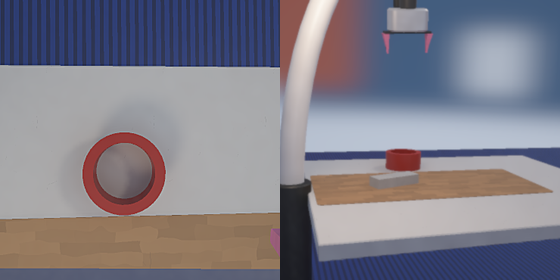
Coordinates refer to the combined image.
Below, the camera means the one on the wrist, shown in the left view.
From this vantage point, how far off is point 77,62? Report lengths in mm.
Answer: 1160 mm
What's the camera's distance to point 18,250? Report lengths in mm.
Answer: 442 mm
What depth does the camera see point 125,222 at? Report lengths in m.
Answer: 0.449 m
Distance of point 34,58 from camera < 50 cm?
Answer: no
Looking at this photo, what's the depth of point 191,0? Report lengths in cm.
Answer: 118.1 cm
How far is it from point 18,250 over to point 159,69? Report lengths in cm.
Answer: 30.9 cm
